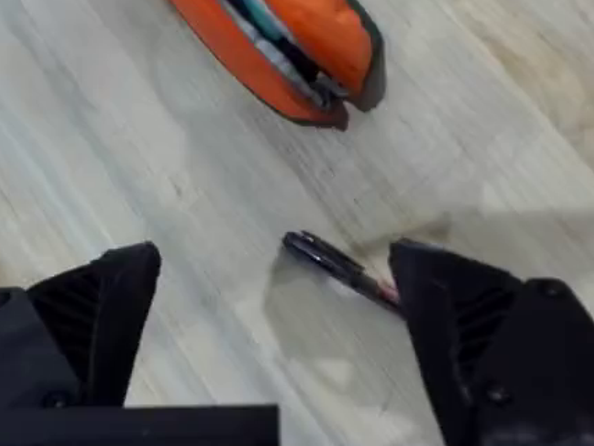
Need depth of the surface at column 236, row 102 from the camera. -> 34.5 cm
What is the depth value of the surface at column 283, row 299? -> 34.4 cm
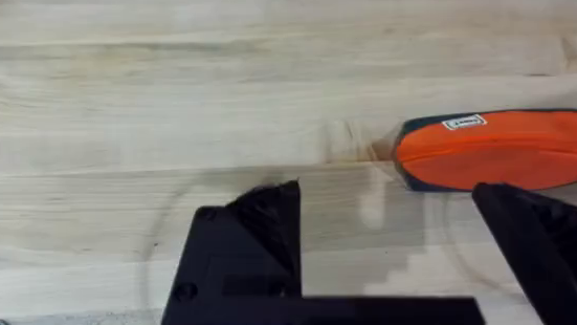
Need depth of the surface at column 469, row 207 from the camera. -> 40.5 cm
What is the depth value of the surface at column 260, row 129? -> 40.9 cm
